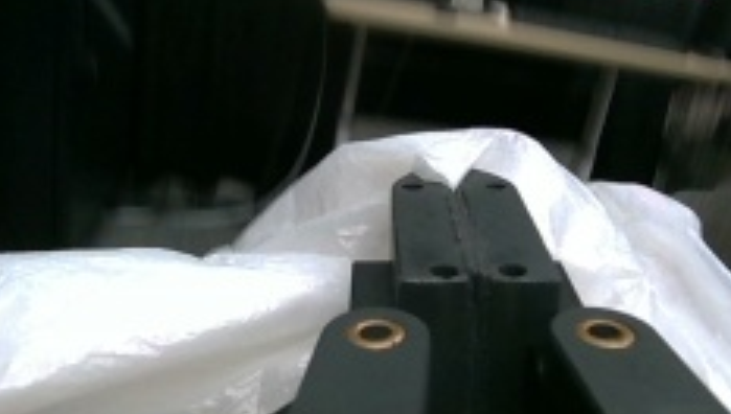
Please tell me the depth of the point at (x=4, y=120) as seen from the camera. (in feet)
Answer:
In camera coordinates, the point at (x=4, y=120) has a depth of 4.3 ft.
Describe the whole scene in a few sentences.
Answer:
A black gripper with its jaws together reaches in from the bottom of the view, with brass-coloured rings on its two arms. Thin, white, shiny material is bunched up around and behind the jaws. The background is dark and blurry, with a pale, beam-like edge running across the top.
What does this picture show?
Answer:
It shows a black robot gripper with crinkled white sheet-like material around its jaws, against a dark, blurry background.
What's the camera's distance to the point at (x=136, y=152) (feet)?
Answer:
Along the camera's viewing axis, the point at (x=136, y=152) is 6.8 ft out.
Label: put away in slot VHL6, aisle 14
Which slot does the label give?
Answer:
Slot VHL6
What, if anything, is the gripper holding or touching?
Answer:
Its closed jaws appear to be pinching some thin, white, crinkly material that looks like plastic.
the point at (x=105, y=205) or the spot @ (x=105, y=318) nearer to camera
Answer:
The point at (x=105, y=205) and the spot @ (x=105, y=318) differ in depth, and the closer of them is the spot @ (x=105, y=318).
